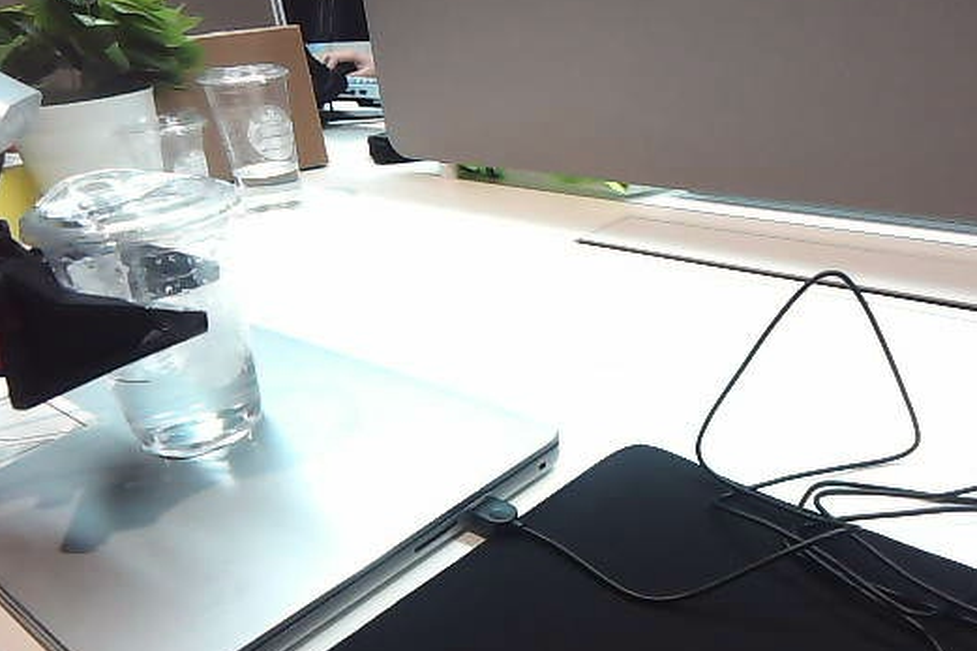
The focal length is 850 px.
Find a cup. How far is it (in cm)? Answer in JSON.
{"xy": [246, 94], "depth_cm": 91.0}
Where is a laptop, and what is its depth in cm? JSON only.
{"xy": [165, 576], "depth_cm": 35.5}
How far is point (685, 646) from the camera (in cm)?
31.7
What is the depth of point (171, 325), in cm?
39.3
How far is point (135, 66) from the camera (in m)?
0.861
